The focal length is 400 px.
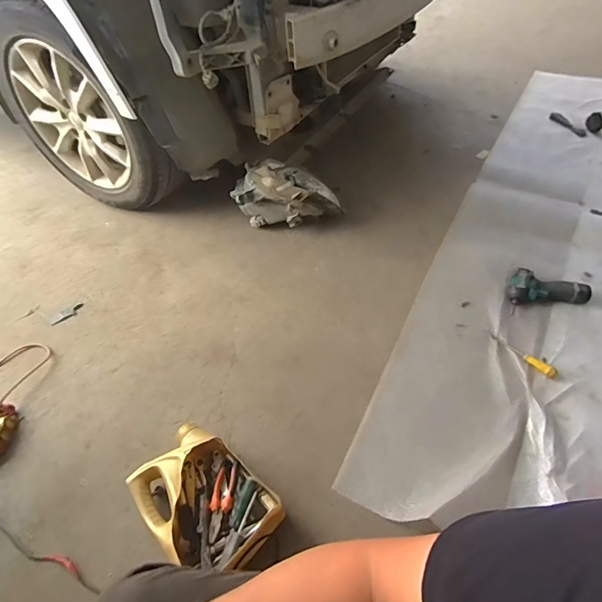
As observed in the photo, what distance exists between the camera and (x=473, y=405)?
949 millimetres

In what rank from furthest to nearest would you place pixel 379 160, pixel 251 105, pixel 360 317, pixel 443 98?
pixel 443 98, pixel 379 160, pixel 251 105, pixel 360 317

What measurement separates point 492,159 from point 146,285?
1.379 metres

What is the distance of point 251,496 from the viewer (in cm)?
81.5

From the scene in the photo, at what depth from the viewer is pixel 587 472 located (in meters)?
0.833

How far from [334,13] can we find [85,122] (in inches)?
33.54

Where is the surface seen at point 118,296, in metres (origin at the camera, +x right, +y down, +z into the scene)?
(-0.579, -0.015, 1.259)

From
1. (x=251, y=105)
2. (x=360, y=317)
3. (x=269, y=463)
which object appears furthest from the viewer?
(x=251, y=105)

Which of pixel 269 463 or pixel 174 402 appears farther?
pixel 174 402

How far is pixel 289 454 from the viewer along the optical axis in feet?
2.925

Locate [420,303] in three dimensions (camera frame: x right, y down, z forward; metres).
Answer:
(0.345, 0.008, 1.143)

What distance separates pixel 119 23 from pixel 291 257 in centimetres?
77.7

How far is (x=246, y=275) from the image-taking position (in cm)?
129.0

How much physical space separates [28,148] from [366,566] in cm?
228.5

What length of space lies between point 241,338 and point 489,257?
0.796m

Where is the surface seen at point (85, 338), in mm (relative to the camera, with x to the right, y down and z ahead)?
(-626, 110, 1153)

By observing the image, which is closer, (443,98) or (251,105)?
(251,105)

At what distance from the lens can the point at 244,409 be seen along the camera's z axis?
0.969 m

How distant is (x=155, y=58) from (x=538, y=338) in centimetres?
129.9

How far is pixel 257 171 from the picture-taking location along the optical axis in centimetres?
129.7

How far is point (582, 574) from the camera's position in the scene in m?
0.190

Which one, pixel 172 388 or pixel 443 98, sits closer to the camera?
pixel 172 388

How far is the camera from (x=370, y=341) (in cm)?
107.2
